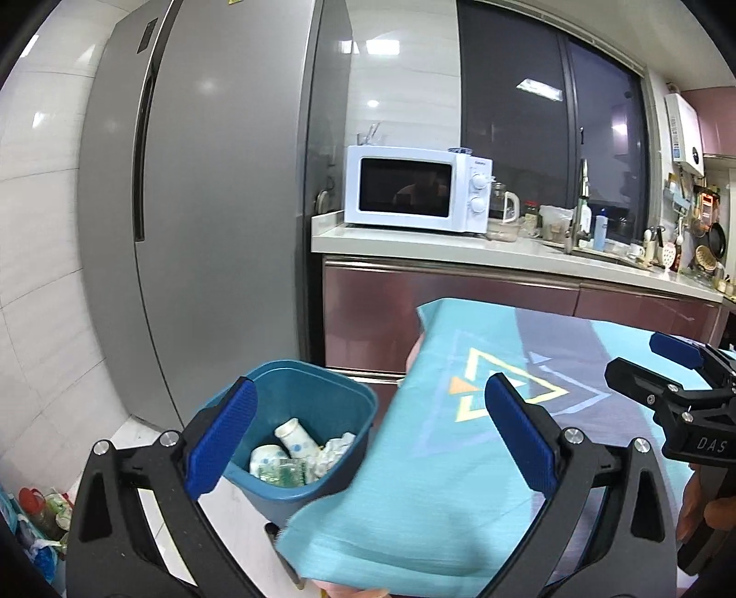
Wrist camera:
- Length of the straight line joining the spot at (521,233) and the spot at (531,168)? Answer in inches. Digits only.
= 16.5
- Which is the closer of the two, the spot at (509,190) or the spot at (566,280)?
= spot at (566,280)
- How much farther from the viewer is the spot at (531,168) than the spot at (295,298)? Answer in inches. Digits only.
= 20.7
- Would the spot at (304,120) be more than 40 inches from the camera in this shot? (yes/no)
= no
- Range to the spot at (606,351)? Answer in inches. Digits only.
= 13.2
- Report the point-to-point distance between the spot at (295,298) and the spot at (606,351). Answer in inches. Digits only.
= 24.5
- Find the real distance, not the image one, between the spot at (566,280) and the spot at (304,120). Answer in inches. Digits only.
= 30.4
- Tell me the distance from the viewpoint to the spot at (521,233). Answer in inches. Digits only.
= 41.5
